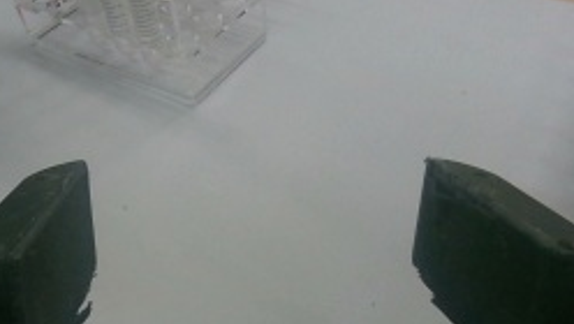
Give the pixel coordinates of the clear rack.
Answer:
[135,17]

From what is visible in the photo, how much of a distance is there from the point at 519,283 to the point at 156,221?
18.8 centimetres

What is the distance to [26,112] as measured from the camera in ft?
0.98

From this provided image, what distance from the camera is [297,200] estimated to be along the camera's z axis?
0.815 ft

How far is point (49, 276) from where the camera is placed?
0.240ft

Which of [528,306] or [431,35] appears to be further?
[431,35]

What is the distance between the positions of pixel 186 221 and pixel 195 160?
1.61 inches

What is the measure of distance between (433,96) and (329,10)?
0.363ft

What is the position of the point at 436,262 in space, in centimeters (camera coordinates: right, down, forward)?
(2.8, 1.9, 9.8)

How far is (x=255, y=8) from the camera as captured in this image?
0.37 m

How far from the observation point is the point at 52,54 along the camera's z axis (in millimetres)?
343

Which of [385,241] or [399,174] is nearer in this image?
[385,241]

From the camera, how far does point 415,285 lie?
216mm

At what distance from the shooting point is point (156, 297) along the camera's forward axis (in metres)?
0.21

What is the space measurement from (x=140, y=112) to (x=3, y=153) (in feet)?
0.27

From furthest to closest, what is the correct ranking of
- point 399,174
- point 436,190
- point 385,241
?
point 399,174, point 385,241, point 436,190

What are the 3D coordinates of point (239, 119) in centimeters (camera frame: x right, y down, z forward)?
(-2.8, -2.4, 29.1)

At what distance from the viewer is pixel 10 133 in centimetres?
28.5
